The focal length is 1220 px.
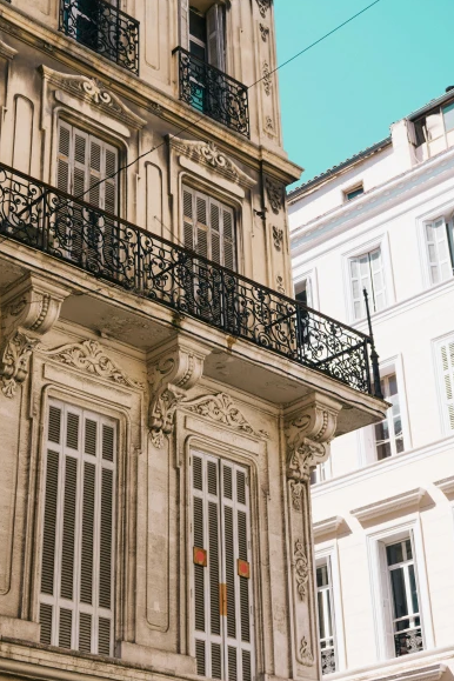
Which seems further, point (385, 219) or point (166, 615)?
point (385, 219)

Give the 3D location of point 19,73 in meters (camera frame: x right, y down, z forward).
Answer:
(-2.37, -3.05, 13.81)

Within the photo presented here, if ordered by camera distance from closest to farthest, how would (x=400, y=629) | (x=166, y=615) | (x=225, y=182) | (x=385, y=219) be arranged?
1. (x=166, y=615)
2. (x=225, y=182)
3. (x=400, y=629)
4. (x=385, y=219)

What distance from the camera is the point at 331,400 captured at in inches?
576

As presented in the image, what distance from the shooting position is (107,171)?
1443 centimetres

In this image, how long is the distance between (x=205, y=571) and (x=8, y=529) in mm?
2574

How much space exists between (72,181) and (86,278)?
6.70 ft

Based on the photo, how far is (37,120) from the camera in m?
13.7

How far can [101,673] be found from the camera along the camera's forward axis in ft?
36.3

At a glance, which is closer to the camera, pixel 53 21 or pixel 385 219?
pixel 53 21

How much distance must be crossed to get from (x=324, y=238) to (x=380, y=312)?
2.51 m

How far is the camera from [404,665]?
1953cm

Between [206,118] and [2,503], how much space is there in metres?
6.46

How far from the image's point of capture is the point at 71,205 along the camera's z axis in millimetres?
13233

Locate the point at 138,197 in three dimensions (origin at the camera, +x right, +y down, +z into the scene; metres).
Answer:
(-1.06, -1.71, 14.47)

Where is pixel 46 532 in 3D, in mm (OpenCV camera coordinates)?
(-1744, 1852, 11742)

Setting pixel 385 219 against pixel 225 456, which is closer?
pixel 225 456

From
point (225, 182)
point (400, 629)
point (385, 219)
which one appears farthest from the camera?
point (385, 219)

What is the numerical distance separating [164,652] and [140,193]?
543cm

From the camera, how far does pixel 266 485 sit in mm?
14187

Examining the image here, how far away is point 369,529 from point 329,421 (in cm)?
694

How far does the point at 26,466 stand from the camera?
464 inches

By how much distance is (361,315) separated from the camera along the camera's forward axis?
24.0 m
